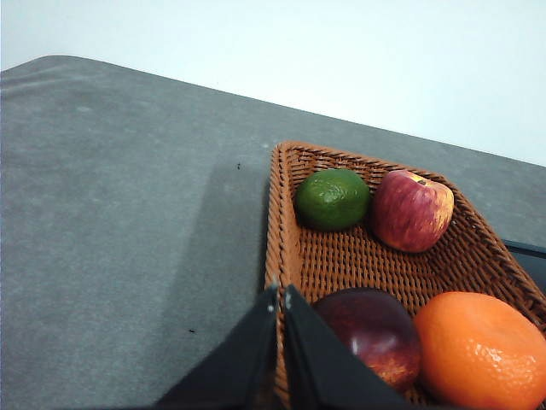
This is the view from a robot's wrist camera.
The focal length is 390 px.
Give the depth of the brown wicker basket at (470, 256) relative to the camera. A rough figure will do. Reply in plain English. It's roughly 0.33 m from the lens.
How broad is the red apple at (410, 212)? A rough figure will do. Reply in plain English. Something like 0.07 m.
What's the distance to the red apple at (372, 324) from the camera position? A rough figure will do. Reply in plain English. Approximately 0.20 m.
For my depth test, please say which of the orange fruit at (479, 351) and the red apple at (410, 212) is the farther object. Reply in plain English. The farther one is the red apple.
